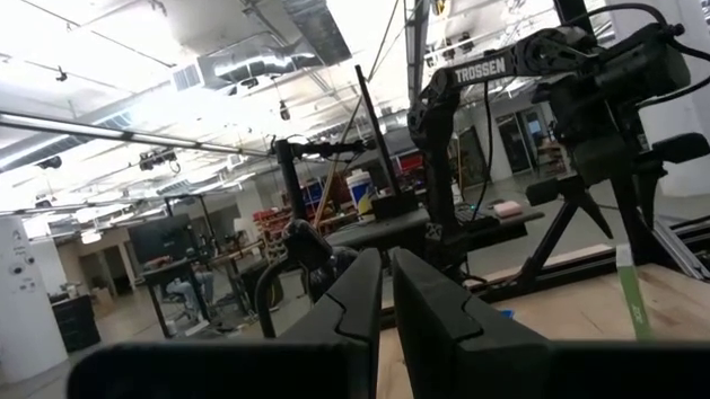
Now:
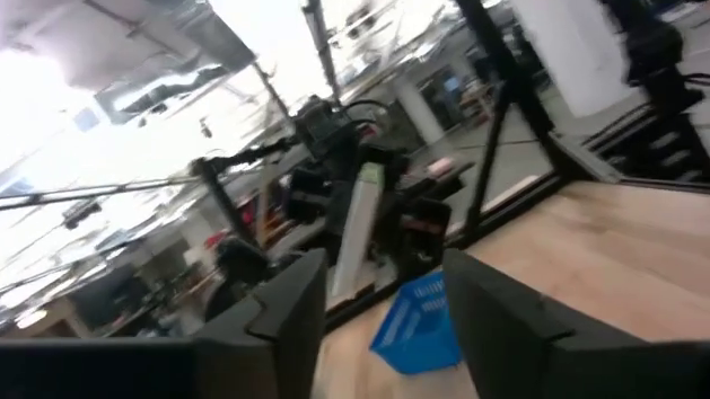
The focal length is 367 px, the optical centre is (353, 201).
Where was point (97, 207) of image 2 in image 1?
[173, 157]
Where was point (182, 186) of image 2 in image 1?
[247, 157]
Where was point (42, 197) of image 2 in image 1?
[133, 136]
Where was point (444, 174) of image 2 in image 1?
[509, 217]
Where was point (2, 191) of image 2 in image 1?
[104, 121]
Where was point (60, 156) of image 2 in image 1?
[155, 103]
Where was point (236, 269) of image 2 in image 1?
[297, 253]
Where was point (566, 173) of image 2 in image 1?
[646, 254]
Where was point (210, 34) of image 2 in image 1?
[315, 25]
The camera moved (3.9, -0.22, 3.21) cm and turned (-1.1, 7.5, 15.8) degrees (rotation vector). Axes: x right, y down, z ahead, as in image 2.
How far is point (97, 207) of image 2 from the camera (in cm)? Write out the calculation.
Match in image 1: (173, 157)
Lens distortion: small
Corrected for the turn = (173, 157) rotated by (1.1, -7.5, -15.8) degrees = (102, 208)
Parallax in x = 102 - 97 = 5 px, too small to triangulate
Depth ≈ 407.3 cm
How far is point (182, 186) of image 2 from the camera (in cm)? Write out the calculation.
Match in image 1: (247, 157)
Lens distortion: small
Corrected for the turn = (247, 157) rotated by (1.1, -7.5, -15.8) degrees = (183, 186)
Parallax in x = 183 - 182 = 1 px, too small to triangulate
Depth ≈ 423.0 cm
